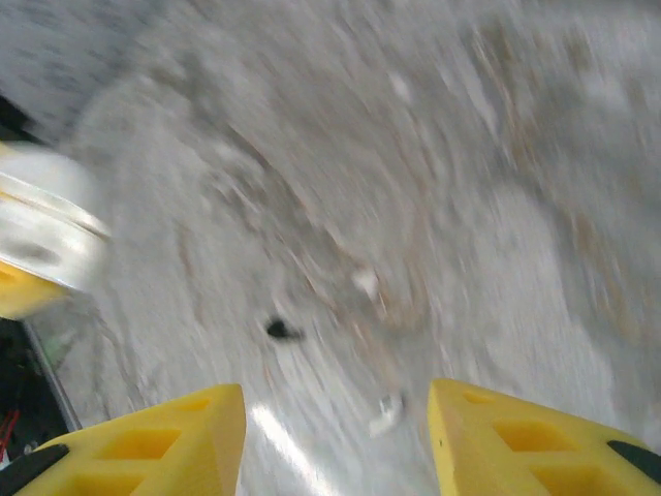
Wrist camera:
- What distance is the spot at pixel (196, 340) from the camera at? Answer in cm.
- around 37.3 cm
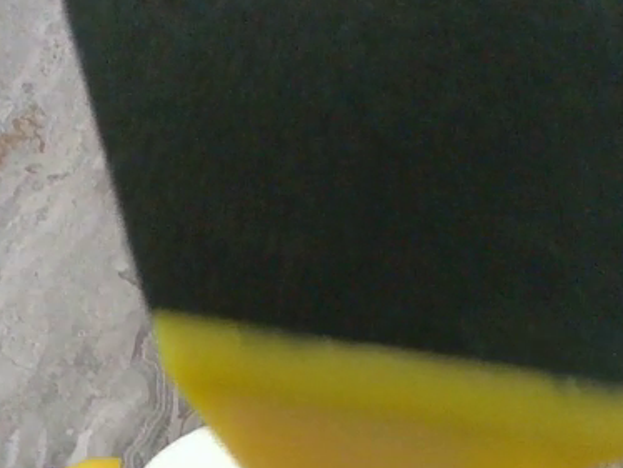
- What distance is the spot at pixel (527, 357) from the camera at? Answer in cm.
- around 5.1 cm
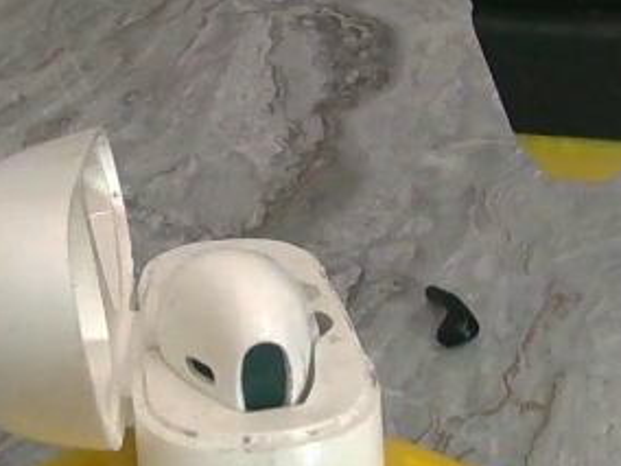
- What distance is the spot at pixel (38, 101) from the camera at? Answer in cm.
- around 51.8 cm
